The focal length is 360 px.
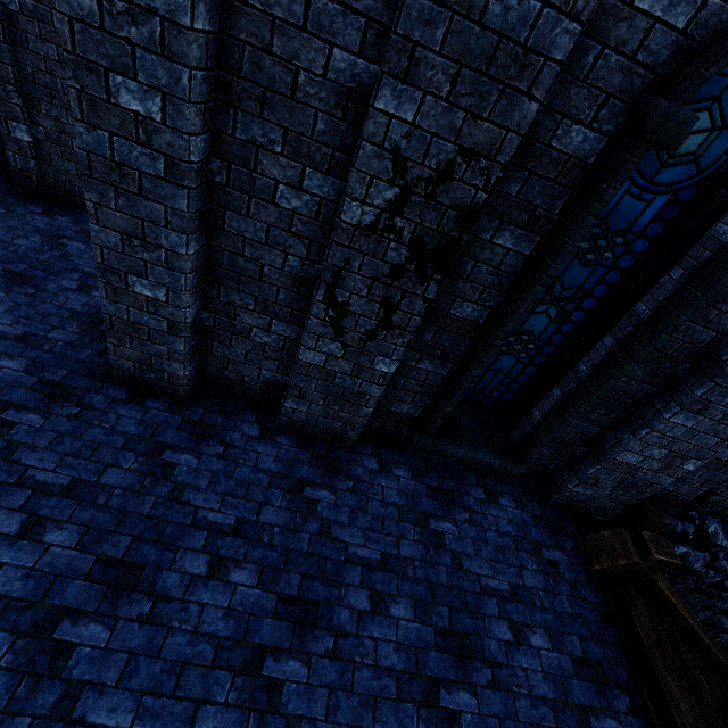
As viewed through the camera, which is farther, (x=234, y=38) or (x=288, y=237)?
(x=288, y=237)

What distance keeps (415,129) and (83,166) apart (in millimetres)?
2427

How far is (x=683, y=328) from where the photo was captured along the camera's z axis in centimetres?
344

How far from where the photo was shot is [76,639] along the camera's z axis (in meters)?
2.59

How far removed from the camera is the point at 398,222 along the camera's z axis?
2.75 m

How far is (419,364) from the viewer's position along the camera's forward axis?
13.1ft

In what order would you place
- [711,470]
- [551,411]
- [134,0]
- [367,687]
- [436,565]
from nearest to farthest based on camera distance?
[134,0]
[367,687]
[436,565]
[551,411]
[711,470]

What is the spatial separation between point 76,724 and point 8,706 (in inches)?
16.7

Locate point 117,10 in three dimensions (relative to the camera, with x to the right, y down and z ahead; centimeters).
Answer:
(-143, -205, 212)

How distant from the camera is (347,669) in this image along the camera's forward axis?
9.78ft

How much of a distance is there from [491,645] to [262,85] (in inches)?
201

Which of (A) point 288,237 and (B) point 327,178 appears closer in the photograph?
(B) point 327,178

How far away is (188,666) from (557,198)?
177 inches

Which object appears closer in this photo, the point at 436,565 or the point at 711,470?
the point at 436,565

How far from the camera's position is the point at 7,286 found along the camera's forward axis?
15.1 feet

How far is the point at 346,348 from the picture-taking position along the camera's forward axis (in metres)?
3.57

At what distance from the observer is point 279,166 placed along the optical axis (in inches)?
112

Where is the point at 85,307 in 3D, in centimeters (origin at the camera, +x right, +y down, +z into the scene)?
(-366, -74, 479)

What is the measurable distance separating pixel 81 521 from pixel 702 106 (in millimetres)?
5950

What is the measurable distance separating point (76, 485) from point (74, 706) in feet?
5.32

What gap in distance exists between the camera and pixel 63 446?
347 centimetres

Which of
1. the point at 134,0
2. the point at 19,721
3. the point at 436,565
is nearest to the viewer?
the point at 134,0

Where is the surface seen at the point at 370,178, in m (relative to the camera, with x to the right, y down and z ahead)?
(0.04, -1.32, 2.57)
